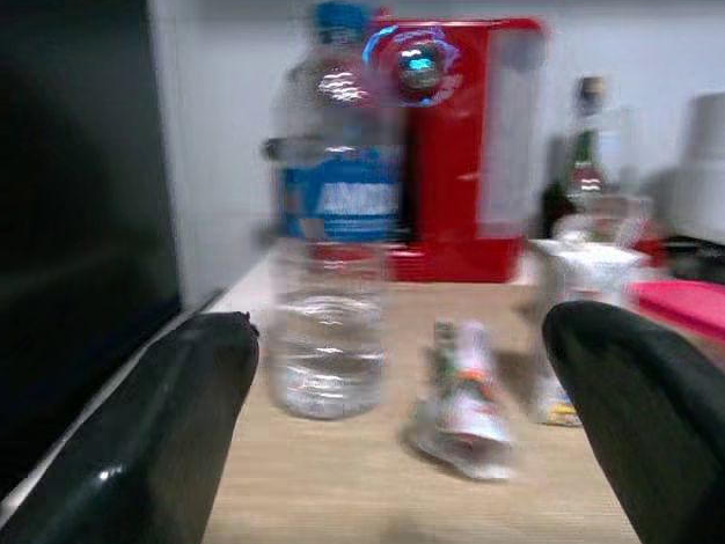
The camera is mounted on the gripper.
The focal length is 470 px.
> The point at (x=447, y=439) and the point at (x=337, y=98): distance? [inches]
Roughly 6.5 in.
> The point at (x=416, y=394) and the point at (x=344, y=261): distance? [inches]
Roughly 3.7 in.
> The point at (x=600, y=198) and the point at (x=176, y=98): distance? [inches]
Roughly 23.4 in.
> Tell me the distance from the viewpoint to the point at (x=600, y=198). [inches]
Roughly 22.8 in.
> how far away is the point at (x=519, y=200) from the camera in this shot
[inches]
Roughly 20.3 in.
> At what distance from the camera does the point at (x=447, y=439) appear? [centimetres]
Roughly 21.2 cm.
